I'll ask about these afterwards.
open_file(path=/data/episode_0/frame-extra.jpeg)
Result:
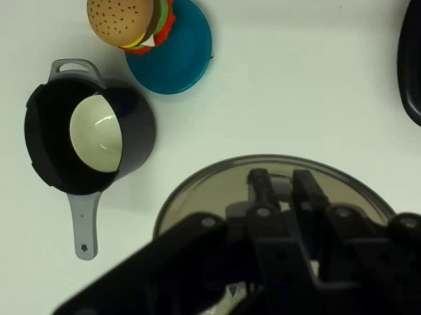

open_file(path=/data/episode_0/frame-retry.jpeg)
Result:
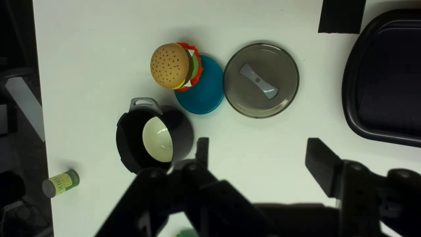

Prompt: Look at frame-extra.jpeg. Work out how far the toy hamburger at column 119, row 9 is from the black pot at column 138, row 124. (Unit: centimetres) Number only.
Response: 11.0

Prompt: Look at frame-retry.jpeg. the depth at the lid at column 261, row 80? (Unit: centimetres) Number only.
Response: 37.5

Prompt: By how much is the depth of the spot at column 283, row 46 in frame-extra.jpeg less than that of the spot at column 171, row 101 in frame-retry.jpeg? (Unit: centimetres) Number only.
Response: 7.6

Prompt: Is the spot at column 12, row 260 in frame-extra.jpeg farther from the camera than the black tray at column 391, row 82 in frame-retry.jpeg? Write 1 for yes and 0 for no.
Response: 1

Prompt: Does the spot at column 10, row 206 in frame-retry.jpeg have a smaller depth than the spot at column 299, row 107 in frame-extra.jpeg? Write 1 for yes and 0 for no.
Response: 0

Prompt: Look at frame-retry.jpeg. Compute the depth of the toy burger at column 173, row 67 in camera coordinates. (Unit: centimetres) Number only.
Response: 36.3

